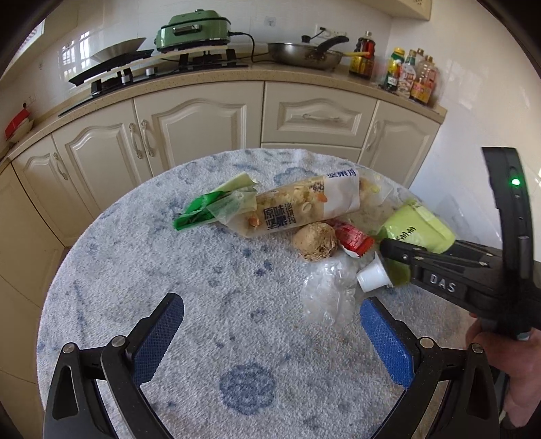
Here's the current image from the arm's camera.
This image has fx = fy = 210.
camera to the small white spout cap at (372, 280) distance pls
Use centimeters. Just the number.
13.6
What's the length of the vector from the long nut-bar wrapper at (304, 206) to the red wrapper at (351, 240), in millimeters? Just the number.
46
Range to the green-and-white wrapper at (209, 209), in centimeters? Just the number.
13.5
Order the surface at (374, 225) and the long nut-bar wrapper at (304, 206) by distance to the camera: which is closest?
long nut-bar wrapper at (304, 206)
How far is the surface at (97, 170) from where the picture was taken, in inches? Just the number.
22.2
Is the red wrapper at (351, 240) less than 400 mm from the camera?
Yes
